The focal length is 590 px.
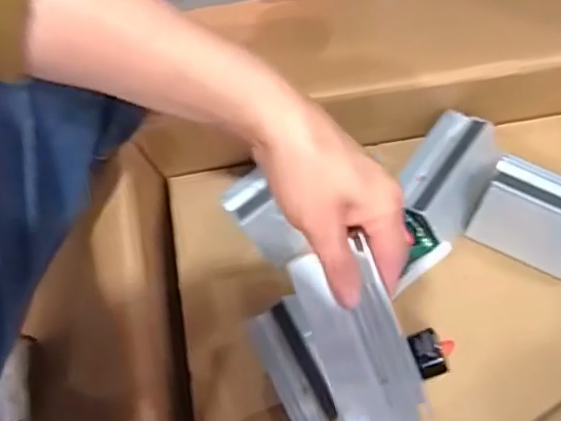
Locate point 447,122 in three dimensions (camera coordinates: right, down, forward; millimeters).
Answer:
(162, -86, 562)

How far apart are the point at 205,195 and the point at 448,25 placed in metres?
0.303

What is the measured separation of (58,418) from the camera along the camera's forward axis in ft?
1.808

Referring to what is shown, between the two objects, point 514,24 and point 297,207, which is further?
point 514,24

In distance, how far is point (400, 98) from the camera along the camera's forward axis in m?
0.542

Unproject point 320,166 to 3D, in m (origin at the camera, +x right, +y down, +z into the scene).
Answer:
(0.022, -0.023, 0.313)

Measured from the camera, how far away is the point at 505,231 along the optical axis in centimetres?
55.2

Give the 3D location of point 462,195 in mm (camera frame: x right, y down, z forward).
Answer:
(175, -14, 553)

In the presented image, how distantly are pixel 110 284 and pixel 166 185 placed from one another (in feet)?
0.467

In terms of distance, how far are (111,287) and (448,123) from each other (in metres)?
0.340

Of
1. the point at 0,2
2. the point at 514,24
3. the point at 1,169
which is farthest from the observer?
the point at 514,24

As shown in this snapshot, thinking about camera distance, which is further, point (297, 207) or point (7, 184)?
point (7, 184)

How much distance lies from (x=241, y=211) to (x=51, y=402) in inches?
9.59

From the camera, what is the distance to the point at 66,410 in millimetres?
551

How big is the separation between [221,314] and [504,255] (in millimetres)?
285

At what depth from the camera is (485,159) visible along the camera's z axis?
1.805 feet

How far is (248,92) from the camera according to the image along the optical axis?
0.305 meters

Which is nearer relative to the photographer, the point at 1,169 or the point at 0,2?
the point at 0,2

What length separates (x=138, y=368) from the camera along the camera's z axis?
491 mm

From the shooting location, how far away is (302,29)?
642mm

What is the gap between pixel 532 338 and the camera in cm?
54.5

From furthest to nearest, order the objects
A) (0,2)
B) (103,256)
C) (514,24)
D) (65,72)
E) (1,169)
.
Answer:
1. (514,24)
2. (103,256)
3. (1,169)
4. (65,72)
5. (0,2)

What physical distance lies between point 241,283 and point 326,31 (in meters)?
0.276
